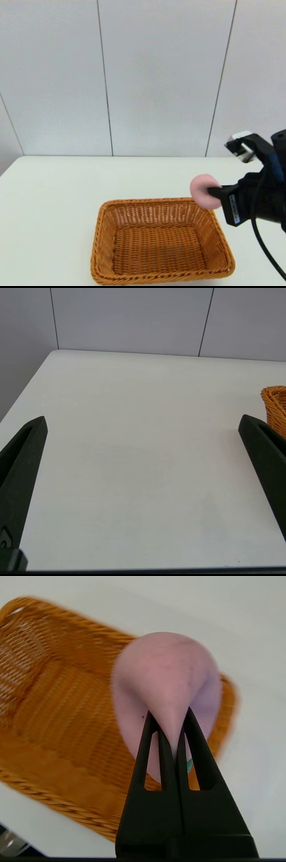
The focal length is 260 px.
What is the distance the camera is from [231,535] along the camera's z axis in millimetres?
315

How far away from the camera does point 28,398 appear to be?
503 millimetres

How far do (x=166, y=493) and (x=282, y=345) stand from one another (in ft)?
1.98

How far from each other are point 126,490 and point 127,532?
0.06 m

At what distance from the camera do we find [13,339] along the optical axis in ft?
2.27

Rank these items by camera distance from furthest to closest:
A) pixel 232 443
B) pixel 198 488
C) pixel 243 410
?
pixel 243 410, pixel 232 443, pixel 198 488

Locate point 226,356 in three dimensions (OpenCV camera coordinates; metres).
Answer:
(0.234, -0.211, 0.741)

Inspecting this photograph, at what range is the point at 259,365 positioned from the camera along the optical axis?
0.73 meters

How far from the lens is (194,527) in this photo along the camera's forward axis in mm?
320

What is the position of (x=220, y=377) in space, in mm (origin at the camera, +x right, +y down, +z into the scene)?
(191, -132, 646)

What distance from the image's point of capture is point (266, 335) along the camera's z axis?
0.71 meters

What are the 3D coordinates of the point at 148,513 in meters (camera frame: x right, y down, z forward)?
(0.006, 0.105, 0.329)

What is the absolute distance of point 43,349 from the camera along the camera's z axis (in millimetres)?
711

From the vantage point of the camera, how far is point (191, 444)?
0.44 metres

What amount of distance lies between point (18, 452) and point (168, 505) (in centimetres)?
27.6

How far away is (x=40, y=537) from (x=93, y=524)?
6.2 centimetres

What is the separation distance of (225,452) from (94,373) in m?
0.35

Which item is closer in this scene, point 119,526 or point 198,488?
point 119,526

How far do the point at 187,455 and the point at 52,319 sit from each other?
0.52 metres

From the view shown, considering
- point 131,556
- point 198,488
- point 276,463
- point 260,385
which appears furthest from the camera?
point 260,385

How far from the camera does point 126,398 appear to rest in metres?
0.54

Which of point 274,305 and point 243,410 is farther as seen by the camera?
point 274,305

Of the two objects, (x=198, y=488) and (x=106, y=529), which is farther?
(x=198, y=488)
